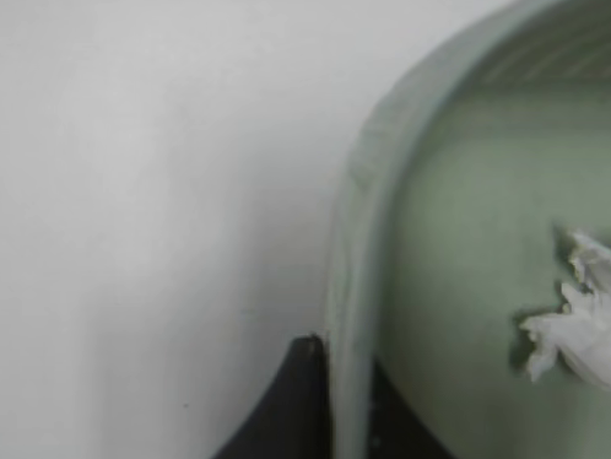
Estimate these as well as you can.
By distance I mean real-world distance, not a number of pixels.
### How much distance lies between the spot at 312,38 and the spot at 145,317, point to point?
~105 millimetres

### How far away from the viewer does the spot at 309,300 sit?
~204 millimetres

### I want to know how far the spot at 64,90 is from the spot at 309,300.
~102 millimetres

### How far off is the spot at 55,176 from whoever took this picture?
~190 millimetres

### I want to know how far the spot at 92,162 is from the spot at 55,176.
~12 millimetres

### What's the z-distance of the spot at 64,90 from the camera?
~188 millimetres

### The spot at 145,317 closer than 400 millimetres to the lens? Yes or no?
yes

